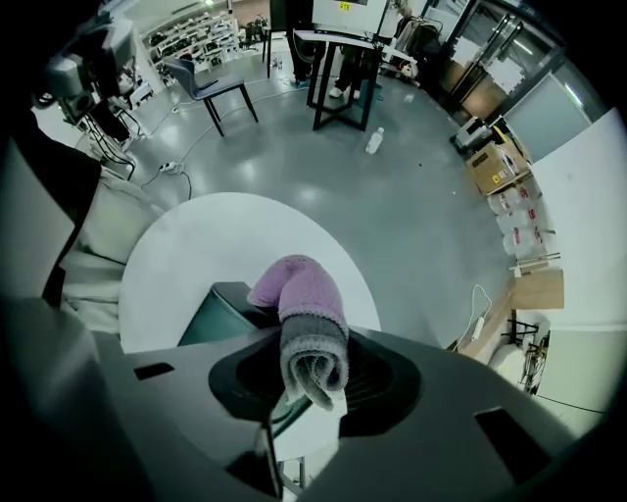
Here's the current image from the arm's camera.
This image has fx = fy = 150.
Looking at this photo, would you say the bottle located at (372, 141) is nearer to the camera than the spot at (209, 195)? no
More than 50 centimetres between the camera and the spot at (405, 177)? yes
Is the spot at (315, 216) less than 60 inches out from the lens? yes
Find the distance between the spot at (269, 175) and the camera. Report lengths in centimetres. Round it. About 97 centimetres from the camera.
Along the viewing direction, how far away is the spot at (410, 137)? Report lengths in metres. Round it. Looks like 1.19 metres.
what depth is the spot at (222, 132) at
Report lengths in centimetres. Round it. Maybe 99 centimetres.
